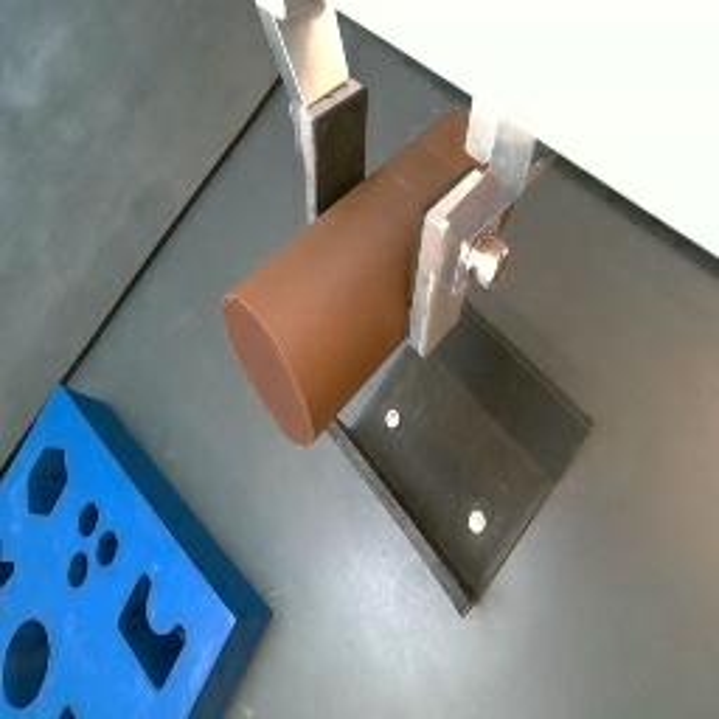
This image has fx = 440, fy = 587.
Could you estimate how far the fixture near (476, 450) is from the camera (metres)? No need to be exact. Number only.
0.29
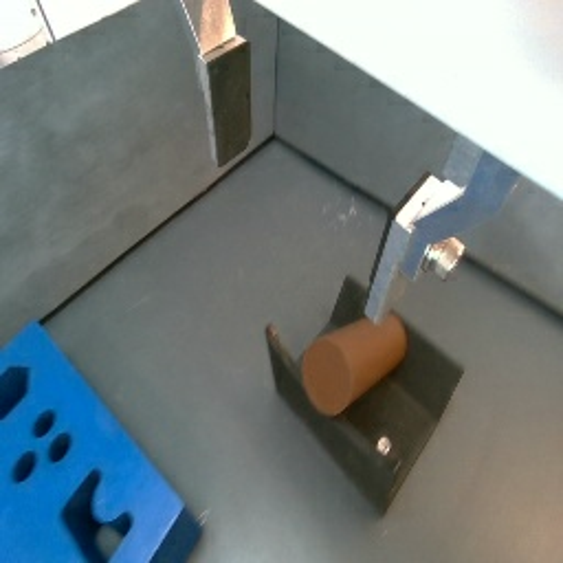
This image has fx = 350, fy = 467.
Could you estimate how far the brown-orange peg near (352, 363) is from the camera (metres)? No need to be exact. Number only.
0.23
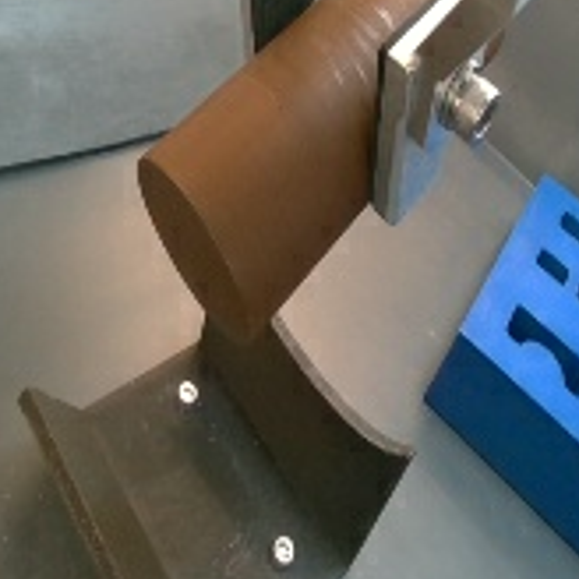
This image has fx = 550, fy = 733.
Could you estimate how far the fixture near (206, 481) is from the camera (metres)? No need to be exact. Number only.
0.27
